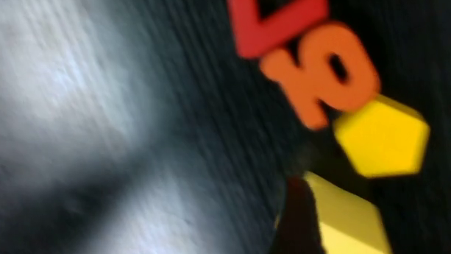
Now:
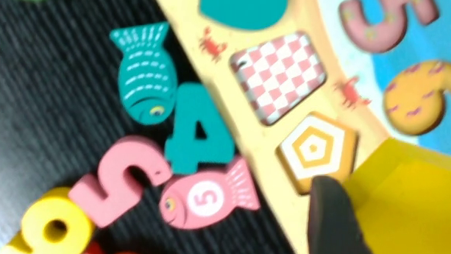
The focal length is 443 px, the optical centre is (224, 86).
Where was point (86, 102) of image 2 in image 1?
out of view
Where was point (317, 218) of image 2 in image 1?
on the gripper
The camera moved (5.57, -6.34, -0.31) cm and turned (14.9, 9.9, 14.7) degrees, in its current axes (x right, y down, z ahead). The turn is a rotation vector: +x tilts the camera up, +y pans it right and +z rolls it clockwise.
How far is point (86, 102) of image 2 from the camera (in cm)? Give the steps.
Same point in image 1: out of view, so can't triangulate
Depth ≈ 20.0 cm
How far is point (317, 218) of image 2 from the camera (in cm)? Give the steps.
Same point in image 1: it moves with the camera, so can't triangulate
Depth ≈ 9.0 cm
